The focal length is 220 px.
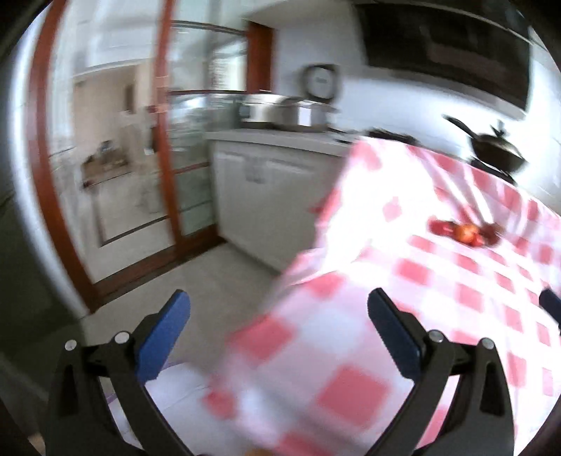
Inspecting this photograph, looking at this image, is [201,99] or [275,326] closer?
[275,326]

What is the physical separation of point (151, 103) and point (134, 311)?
1163mm

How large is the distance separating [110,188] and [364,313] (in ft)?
6.514

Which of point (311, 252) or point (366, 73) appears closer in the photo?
point (311, 252)

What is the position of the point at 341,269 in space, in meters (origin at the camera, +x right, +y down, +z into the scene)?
(0.087, 0.053, 0.291)

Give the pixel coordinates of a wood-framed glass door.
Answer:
[116, 140]

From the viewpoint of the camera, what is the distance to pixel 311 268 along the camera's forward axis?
27.2cm

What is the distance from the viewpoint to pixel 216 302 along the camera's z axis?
41.65 inches

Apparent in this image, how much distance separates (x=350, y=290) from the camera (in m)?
0.256

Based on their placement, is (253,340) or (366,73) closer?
(253,340)

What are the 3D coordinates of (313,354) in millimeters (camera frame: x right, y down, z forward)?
(33, 117, 179)

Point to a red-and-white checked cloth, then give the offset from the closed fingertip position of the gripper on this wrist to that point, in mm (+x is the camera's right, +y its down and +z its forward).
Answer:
[438,298], offset (224, 60, 101)

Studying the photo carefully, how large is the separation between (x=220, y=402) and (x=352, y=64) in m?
1.433

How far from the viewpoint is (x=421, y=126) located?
845 millimetres

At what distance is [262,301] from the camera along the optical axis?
3.541 feet

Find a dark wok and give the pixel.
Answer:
(494, 151)

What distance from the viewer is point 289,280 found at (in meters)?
0.268

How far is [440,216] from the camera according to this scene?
1.393 ft

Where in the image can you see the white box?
(175, 386)

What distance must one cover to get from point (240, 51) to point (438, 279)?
1.714 m

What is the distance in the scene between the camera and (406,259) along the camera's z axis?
0.313 m
